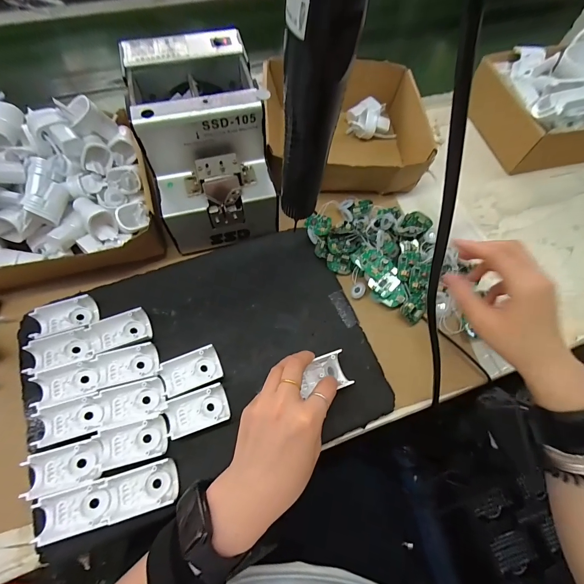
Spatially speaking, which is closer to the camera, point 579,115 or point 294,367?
point 294,367

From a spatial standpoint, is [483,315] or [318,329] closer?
[483,315]

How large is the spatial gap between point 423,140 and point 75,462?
52.9cm

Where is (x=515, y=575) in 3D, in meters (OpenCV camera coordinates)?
(0.338, 0.429, 0.481)

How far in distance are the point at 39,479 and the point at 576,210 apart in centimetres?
71.0

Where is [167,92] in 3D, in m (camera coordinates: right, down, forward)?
(-0.137, -0.220, 0.350)

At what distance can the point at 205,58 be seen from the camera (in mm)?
335

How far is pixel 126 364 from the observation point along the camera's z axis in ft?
1.049

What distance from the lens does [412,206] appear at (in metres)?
0.445

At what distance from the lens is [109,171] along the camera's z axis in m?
0.370

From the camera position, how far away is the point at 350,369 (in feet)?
1.114

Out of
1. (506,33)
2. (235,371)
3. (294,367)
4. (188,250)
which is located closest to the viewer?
(294,367)

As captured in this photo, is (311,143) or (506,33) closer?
(311,143)

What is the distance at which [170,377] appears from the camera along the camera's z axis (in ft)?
1.043

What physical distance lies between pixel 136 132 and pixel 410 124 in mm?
360

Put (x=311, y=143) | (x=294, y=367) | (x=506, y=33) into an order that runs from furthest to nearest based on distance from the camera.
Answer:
(x=506, y=33)
(x=294, y=367)
(x=311, y=143)

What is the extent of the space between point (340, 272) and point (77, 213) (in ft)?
1.019

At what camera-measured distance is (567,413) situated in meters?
0.263

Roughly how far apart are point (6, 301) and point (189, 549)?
33.8 cm

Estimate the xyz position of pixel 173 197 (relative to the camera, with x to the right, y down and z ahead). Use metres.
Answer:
(-0.126, -0.100, 0.338)

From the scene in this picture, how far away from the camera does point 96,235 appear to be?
1.162ft

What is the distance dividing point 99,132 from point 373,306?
388 millimetres

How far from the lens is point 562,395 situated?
264 mm
